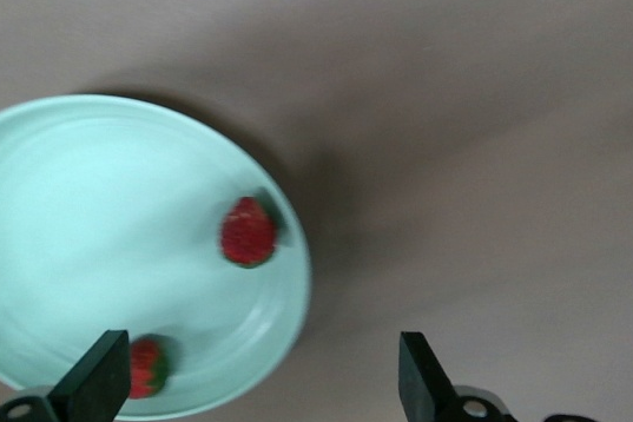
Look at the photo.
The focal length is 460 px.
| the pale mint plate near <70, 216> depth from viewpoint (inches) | 10 |
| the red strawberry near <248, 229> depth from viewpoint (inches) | 9 |
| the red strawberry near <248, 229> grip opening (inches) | 1 |
